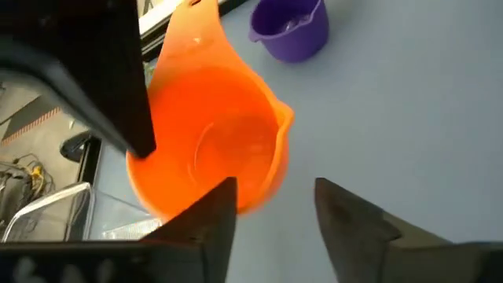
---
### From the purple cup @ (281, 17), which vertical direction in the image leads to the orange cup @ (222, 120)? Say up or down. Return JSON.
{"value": "down"}

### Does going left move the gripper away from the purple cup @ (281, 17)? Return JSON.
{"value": true}

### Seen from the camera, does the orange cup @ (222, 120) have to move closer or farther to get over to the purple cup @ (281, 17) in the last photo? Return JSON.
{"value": "farther"}

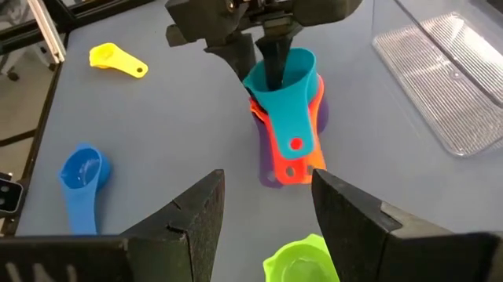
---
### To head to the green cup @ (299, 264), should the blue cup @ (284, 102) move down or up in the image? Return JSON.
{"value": "down"}

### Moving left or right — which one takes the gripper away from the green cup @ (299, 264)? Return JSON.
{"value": "left"}

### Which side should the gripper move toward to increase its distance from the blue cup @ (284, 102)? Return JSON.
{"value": "left"}

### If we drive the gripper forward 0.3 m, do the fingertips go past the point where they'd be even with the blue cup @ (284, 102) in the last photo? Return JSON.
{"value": true}

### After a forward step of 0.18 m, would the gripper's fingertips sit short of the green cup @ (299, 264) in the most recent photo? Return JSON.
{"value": false}

